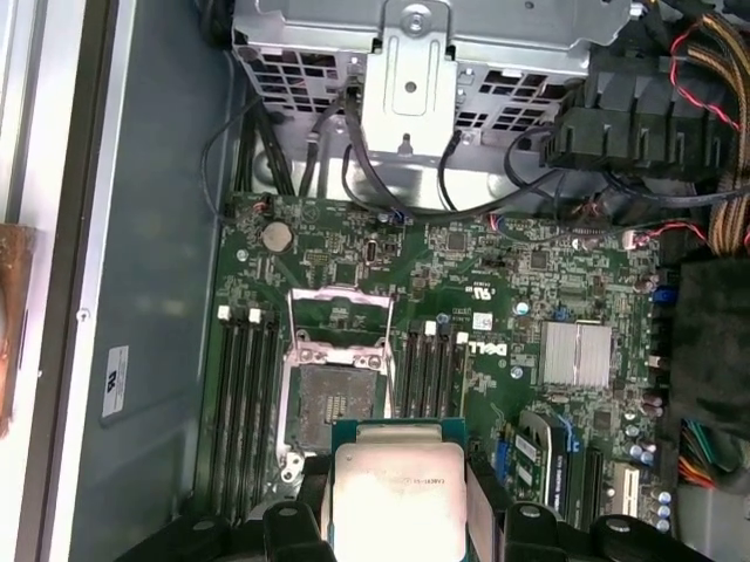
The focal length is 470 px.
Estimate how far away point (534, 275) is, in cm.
32.1
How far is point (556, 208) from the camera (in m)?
0.315
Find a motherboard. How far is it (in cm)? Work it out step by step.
Position in the image: (353, 313)
Endpoints: (208, 357), (647, 366)
Size in pixels = sqrt((647 - 208)^2 + (366 - 357)^2) = 439 px
Physical size ≈ 30.1 cm
Distance = focal length * physical size / size in pixels = 470 * 30.1 / 439 = 32.2 cm
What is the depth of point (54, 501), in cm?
16.5
